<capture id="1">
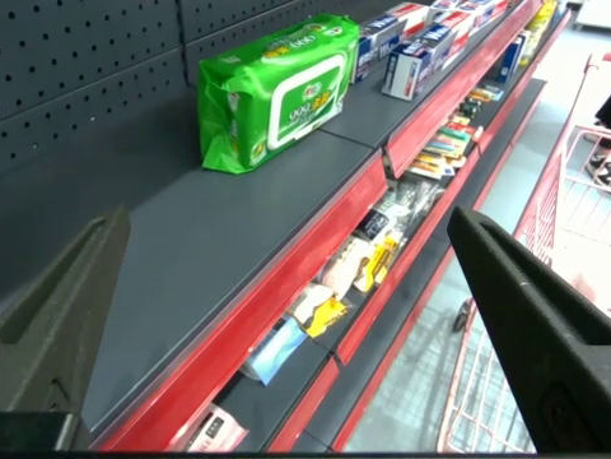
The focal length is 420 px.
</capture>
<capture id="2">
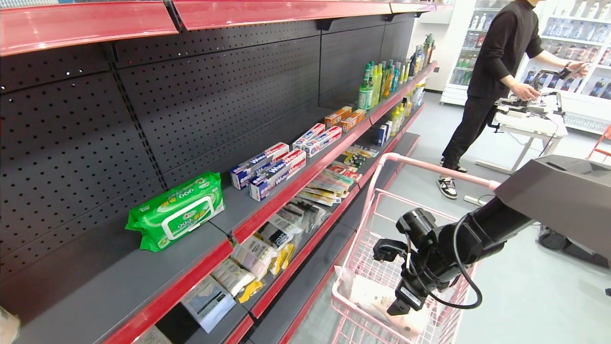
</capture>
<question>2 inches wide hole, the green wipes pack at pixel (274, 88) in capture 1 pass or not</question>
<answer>Nope.</answer>
